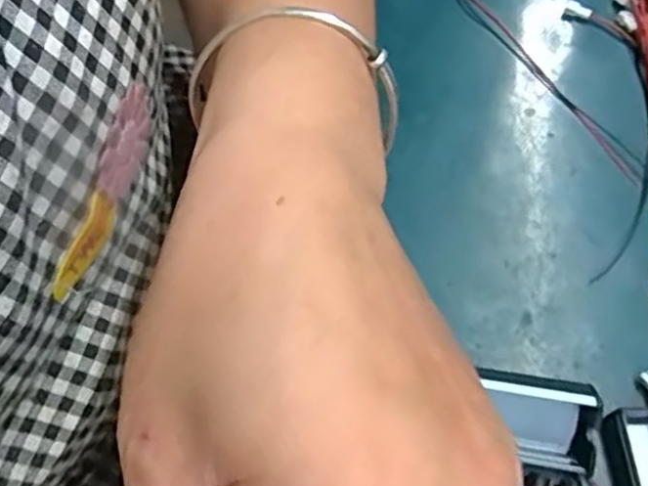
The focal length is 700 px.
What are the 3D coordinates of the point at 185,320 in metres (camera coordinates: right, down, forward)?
(-0.027, 0.014, 0.135)

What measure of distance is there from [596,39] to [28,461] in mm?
329

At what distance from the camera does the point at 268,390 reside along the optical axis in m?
0.123

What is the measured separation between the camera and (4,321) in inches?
7.51

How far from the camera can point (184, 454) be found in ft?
0.455

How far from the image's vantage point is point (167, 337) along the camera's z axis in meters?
0.137

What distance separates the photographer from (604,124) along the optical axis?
0.349m

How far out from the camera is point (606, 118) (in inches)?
13.78

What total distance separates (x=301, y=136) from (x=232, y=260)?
0.040 metres

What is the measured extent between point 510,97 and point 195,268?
26.4 centimetres

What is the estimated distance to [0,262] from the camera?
183mm

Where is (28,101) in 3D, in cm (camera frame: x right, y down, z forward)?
(-8.1, -3.9, 18.0)

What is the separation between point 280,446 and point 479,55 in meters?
0.301

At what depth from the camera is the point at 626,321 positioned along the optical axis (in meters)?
0.311

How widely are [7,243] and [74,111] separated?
4.2 centimetres

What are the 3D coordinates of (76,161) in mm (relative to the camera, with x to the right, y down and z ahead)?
(-74, -24, 201)

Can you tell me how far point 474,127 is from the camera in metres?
0.365
